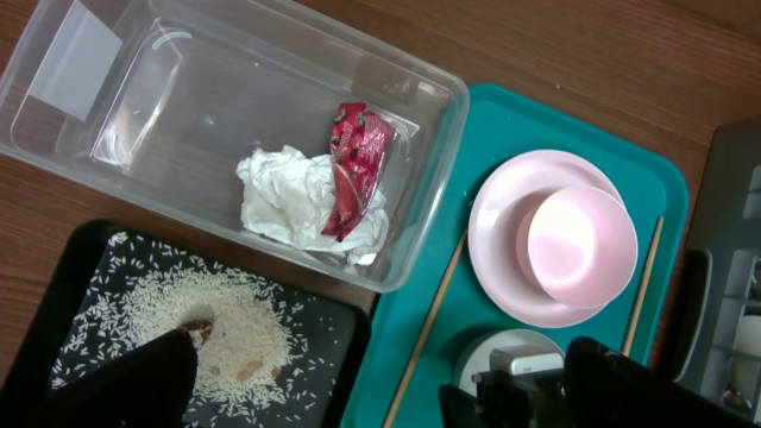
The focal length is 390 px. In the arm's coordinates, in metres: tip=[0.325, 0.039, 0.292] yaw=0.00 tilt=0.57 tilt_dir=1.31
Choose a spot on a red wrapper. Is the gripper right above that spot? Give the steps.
Red wrapper: at (363, 132)
Spot straight below the gripper: (334, 279)
Gap right in the picture ≈ 0.025 m
Gap up in the picture ≈ 0.133 m
Picture right, in the arm's axes = (cos(yaw), sin(yaw)) = (cos(0.00), sin(0.00)) = (1.000, 0.000)
Picture up, in the arm's axes = (-sin(yaw), cos(yaw)) = (0.000, 1.000)
Move = gap right · picture right + gap up · picture up = 0.025 · (1.000, 0.000) + 0.133 · (0.000, 1.000) = (0.025, 0.133) m
Target = tip + move = (0.325, 0.039) + (0.025, 0.133) = (0.350, 0.172) m
Length of the move = √(0.025² + 0.133²) = 0.135 m
Lined up (within 0.02 m)? 0.135 ≥ 0.02, so no
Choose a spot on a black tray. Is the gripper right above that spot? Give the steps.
Black tray: at (88, 253)
Spot straight below the gripper: (334, 279)
Gap right in the picture ≈ -0.223 m
Gap up in the picture ≈ 0.018 m
Picture right, in the arm's axes = (cos(yaw), sin(yaw)) = (cos(0.00), sin(0.00)) = (1.000, 0.000)
Picture up, in the arm's axes = (-sin(yaw), cos(yaw)) = (0.000, 1.000)
Move = gap right · picture right + gap up · picture up = -0.223 · (1.000, 0.000) + 0.018 · (0.000, 1.000) = (-0.223, 0.018) m
Target = tip + move = (0.325, 0.039) + (-0.223, 0.018) = (0.102, 0.057) m
Length of the move = √((-0.223)² + 0.018²) = 0.224 m
Lined up (within 0.02 m)? 0.224 ≥ 0.02, so no
